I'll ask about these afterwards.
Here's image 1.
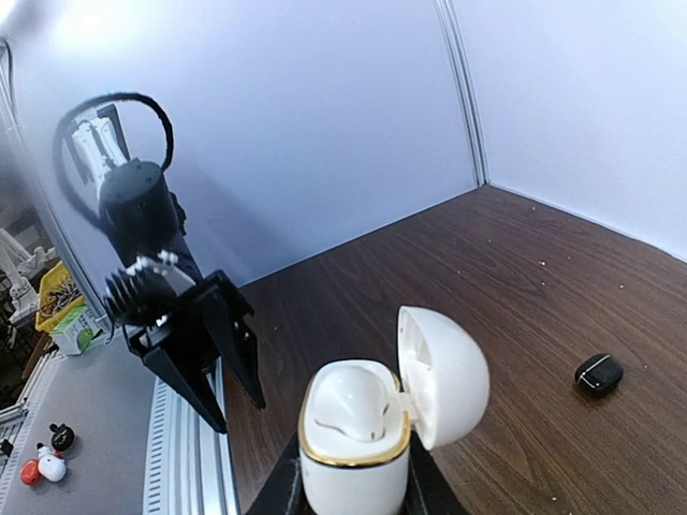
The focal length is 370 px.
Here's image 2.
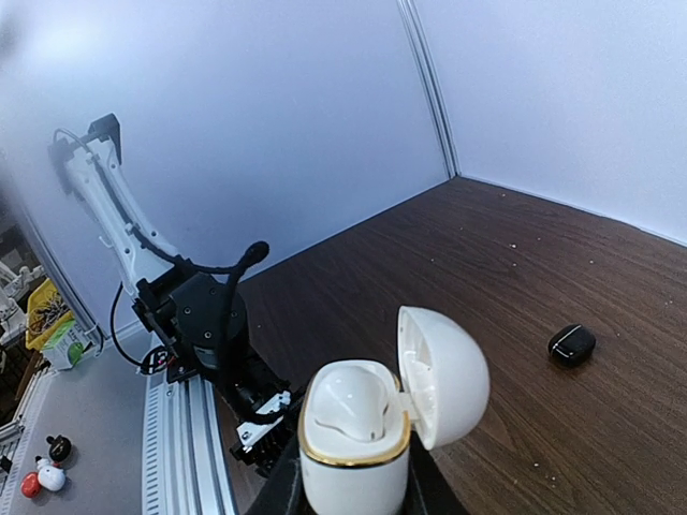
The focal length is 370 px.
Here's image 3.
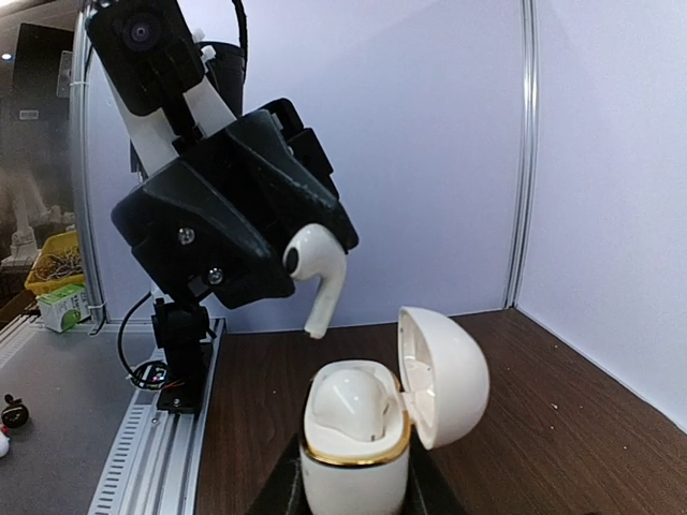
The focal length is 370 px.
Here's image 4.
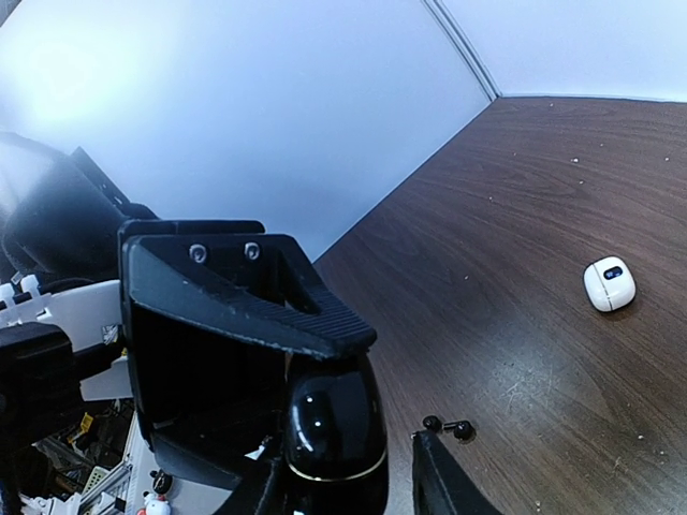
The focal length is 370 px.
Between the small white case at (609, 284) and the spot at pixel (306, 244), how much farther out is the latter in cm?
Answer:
~55.3 centimetres.
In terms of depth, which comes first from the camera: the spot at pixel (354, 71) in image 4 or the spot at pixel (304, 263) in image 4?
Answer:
The spot at pixel (304, 263) in image 4.
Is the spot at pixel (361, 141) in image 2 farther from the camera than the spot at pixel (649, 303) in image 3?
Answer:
Yes.
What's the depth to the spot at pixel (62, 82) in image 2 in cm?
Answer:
~52.8 centimetres.
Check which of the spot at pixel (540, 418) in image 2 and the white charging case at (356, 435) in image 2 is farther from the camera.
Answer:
The spot at pixel (540, 418) in image 2.
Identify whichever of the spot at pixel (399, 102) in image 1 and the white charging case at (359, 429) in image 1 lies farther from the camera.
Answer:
The spot at pixel (399, 102) in image 1.
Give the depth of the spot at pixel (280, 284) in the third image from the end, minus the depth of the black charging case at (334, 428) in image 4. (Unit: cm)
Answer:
63.8 centimetres.
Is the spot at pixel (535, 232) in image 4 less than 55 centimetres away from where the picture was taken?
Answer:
Yes.
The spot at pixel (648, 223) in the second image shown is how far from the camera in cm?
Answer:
~47.5 centimetres.
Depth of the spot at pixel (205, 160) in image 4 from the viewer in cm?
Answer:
~69.4 centimetres.
